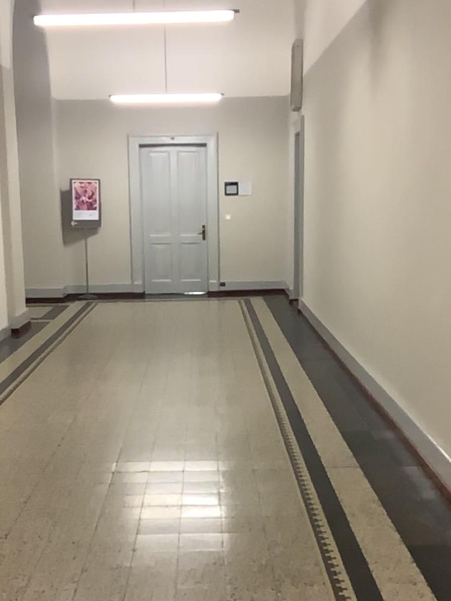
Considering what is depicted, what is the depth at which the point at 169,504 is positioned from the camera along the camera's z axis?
4726 millimetres

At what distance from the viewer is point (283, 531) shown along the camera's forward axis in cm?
435

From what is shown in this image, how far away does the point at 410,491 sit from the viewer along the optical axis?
4.97m

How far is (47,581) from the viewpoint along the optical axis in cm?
382

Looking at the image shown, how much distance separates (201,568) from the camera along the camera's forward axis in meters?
3.96

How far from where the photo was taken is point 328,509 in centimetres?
463
